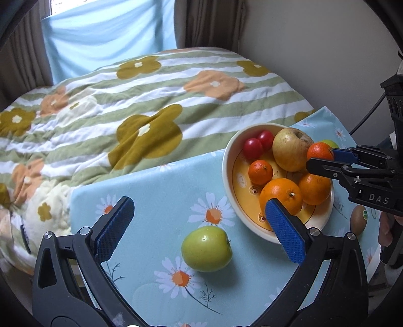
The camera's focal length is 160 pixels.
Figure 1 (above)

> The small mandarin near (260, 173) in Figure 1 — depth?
About 19.7 cm from the camera.
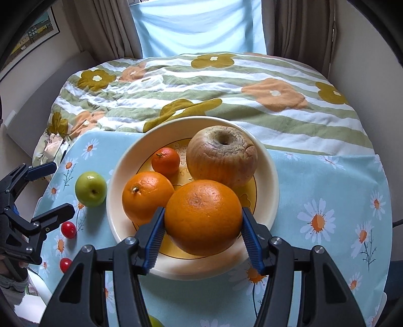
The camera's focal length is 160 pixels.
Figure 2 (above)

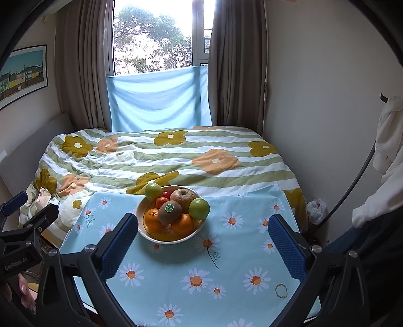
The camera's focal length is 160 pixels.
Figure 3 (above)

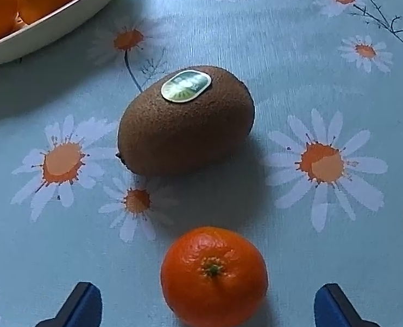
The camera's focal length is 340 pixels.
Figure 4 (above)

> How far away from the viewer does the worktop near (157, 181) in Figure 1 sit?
21.7 cm from the camera.
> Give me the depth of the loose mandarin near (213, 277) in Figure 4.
About 10.4 cm from the camera.
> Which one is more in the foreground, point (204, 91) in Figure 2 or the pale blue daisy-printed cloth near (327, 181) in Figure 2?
The pale blue daisy-printed cloth near (327, 181) in Figure 2 is nearer.
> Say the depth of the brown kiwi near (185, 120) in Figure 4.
The camera is 13.4 cm from the brown kiwi near (185, 120) in Figure 4.
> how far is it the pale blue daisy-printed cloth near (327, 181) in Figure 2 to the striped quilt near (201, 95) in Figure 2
approx 57.6 cm
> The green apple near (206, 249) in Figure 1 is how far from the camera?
About 12.8 cm.
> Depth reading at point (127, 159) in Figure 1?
About 43.1 cm from the camera.
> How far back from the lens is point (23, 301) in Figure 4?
13.1 cm.
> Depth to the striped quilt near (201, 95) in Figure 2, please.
59.9 cm.
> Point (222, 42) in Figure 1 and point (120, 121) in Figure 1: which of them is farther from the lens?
Point (222, 42) in Figure 1 is more distant.
